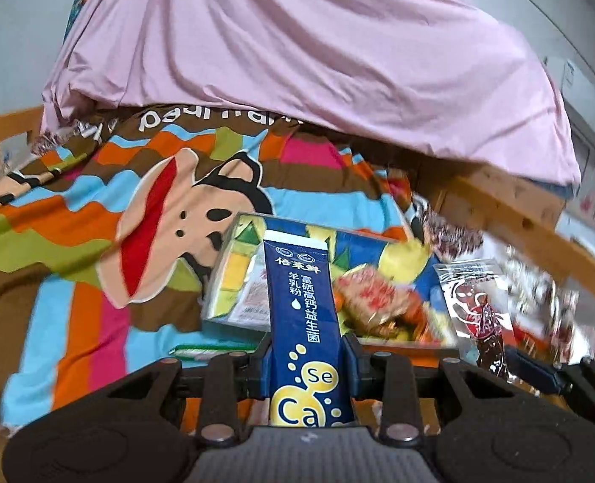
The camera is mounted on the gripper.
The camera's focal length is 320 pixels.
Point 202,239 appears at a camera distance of 46.6 cm.
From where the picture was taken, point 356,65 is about 65.7 cm away.
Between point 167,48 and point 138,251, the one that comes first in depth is point 138,251.
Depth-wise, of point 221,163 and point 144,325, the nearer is point 144,325.
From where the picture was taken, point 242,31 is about 66.7 cm away.
